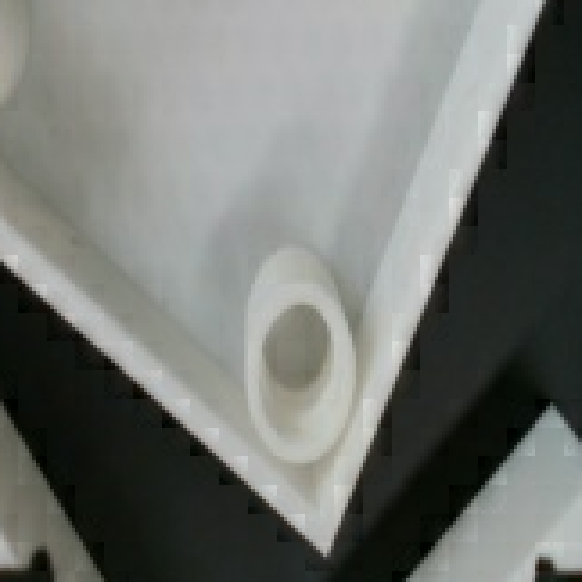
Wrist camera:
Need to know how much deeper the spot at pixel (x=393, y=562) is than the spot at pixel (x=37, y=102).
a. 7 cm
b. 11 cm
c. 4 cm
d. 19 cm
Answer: c
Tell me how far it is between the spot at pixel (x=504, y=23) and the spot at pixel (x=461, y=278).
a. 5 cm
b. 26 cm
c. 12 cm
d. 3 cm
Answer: a
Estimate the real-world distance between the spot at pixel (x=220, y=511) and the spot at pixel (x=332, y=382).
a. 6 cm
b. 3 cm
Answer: a
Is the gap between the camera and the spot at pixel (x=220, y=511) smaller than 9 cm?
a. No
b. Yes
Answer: a
